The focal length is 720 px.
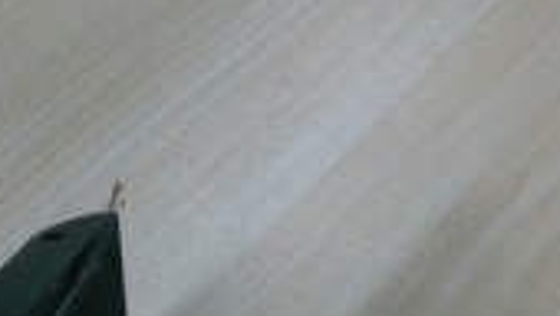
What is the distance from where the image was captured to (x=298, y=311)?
12.2 cm

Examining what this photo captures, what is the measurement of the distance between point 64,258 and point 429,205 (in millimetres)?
74

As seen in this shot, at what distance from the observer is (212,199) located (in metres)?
0.131

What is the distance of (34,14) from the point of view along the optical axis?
14.7 cm

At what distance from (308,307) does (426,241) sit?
25 millimetres

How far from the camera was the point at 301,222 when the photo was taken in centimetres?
13.0

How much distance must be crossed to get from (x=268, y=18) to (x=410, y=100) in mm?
34

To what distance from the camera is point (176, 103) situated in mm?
139

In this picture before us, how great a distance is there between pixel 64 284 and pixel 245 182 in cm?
5.9

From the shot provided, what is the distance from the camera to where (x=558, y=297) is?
0.125m

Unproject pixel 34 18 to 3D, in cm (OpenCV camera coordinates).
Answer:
(-4.9, -2.8, 14.6)

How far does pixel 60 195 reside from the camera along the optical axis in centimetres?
13.0

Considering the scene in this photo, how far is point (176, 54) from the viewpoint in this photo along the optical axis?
14.4 cm

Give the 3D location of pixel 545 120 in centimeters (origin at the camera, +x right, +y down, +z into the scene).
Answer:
(5.3, -0.7, 14.2)

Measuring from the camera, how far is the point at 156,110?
0.138m

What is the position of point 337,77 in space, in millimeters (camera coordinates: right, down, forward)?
(12, -16, 144)
